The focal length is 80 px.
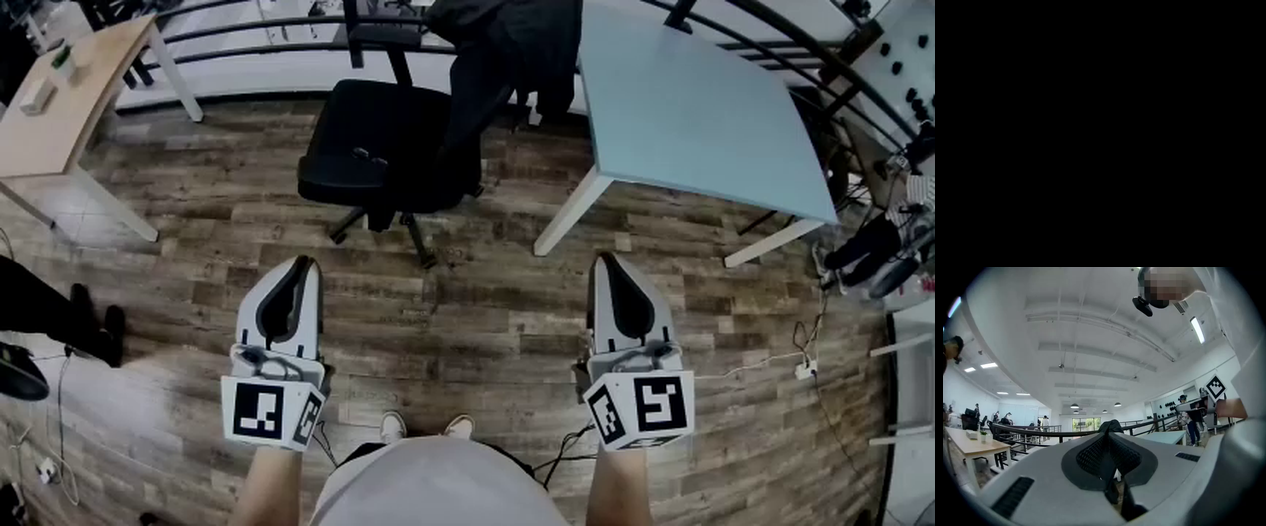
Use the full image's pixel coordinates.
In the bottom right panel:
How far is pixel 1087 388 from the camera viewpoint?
5.072m

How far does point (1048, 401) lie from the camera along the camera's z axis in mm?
3926

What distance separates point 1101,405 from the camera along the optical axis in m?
7.201

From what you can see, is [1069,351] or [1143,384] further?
[1143,384]

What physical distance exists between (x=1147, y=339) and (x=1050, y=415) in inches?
260.25

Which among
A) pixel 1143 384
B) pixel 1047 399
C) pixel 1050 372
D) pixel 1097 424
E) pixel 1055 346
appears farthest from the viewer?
pixel 1097 424

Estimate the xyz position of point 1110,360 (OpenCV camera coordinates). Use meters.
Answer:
(0.249, -1.582, 3.196)

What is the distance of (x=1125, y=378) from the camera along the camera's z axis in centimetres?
458.1

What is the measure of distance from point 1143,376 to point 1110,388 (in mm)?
2464

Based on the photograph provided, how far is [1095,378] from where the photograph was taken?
4.472 meters

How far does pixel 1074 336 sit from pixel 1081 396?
449.7cm

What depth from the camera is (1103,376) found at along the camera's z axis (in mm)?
4093

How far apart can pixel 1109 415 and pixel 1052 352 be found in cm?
630.6

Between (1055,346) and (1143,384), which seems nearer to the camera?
(1055,346)

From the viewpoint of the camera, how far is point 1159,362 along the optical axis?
322.3 cm

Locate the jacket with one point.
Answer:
(1111, 426)

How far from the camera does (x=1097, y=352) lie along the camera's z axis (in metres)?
2.605

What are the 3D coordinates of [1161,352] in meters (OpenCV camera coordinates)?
(2.238, -1.729, 2.360)
